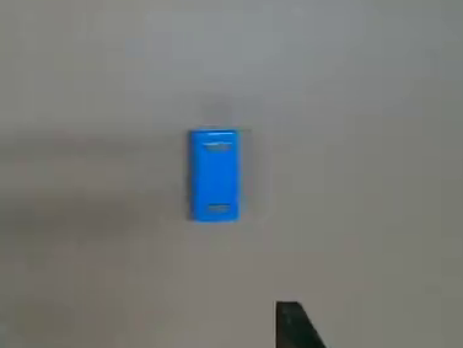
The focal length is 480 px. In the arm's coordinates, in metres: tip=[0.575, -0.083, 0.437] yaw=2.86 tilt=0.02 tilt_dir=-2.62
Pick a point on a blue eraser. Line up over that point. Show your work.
Blue eraser: at (215, 175)
Going straight down, the gripper lands at: (154, 148)
Offset right in the picture: about 0.071 m
Offset up in the picture: about -0.028 m
Picture right, in the arm's axes = (cos(yaw), sin(yaw)) = (cos(2.86), sin(2.86)) = (-0.961, 0.278)
Picture up, in the arm's axes = (-sin(yaw), cos(yaw)) = (-0.278, -0.961)
Move = offset right * picture right + offset up * picture up = 0.071 * (-0.961, 0.278) + (-0.028) * (-0.278, -0.961) = (-0.060, 0.047) m
Goal = tip + move = (0.575, -0.083) + (-0.060, 0.047) = (0.515, -0.036) m
Length of the move = sqrt((-0.060)^2 + 0.047^2) = 0.076 m
Lined up before moving (within 0.02 m)? 0.076 >= 0.02, so no
